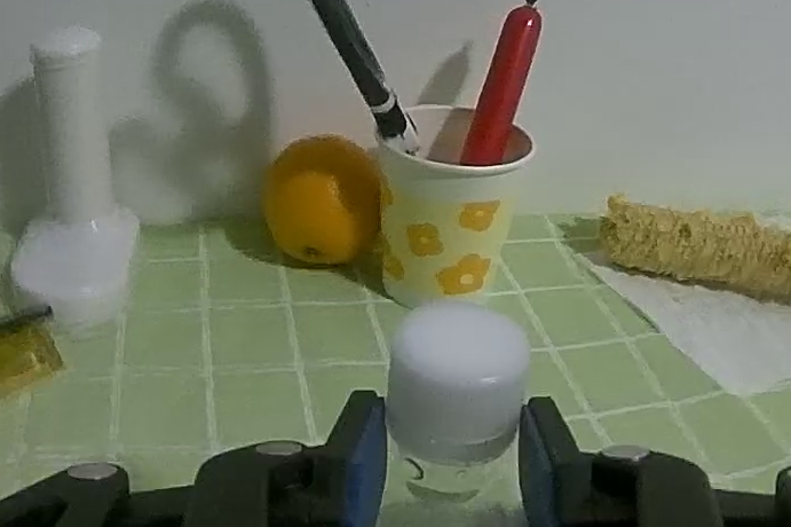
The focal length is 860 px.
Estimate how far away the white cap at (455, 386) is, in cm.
15.4
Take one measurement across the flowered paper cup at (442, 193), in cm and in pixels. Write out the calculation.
Real span ~ 9.8 cm
Edge pixels: (407, 304), (470, 109)
Span in pixels = sqrt((470 - 407)**2 + (304 - 109)**2) = 205 px
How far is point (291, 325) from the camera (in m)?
0.371
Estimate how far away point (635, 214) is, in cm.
44.1
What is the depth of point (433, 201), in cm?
36.3
